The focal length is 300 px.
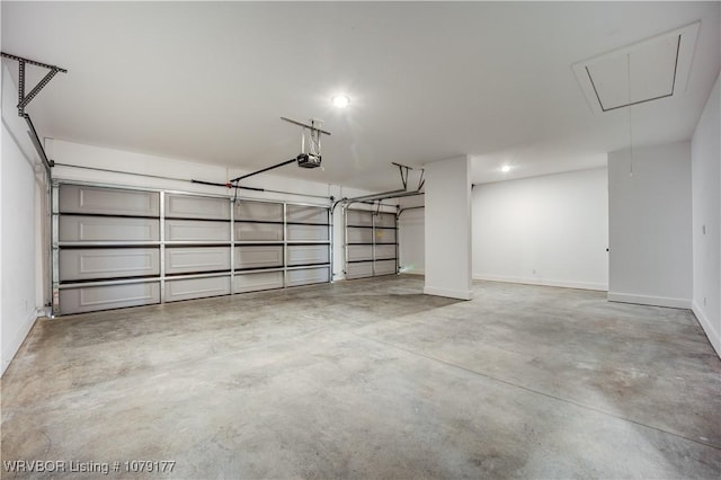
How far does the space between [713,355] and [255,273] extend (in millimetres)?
6776

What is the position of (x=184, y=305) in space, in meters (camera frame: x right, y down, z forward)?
(-3.02, 1.13, 5.14)

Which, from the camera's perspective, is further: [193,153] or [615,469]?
[193,153]

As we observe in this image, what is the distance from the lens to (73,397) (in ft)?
6.79

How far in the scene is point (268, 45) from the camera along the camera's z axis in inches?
92.1

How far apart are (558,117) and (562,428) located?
11.6 feet

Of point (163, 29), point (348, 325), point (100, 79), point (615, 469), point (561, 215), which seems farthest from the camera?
point (561, 215)

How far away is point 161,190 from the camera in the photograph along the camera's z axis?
5.36m

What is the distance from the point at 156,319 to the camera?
4.20 meters

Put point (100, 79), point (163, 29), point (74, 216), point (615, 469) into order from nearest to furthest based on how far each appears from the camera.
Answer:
1. point (615, 469)
2. point (163, 29)
3. point (100, 79)
4. point (74, 216)

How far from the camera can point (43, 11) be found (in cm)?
199

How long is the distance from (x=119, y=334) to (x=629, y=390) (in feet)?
16.2

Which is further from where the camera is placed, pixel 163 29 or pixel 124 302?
pixel 124 302

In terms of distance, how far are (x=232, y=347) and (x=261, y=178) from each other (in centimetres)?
455

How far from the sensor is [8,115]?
8.98 feet

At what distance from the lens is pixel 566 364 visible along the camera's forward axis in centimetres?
259

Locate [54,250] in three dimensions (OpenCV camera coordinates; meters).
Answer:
(-4.43, 0.15, 4.34)

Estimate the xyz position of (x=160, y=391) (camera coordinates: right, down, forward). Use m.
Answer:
(-1.43, 1.08, 2.14)

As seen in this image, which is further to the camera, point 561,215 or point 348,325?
point 561,215

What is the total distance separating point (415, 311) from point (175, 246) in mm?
4444

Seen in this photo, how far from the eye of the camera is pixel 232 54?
2.46 meters

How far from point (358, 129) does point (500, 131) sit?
6.54ft

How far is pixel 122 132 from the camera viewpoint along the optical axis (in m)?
4.17
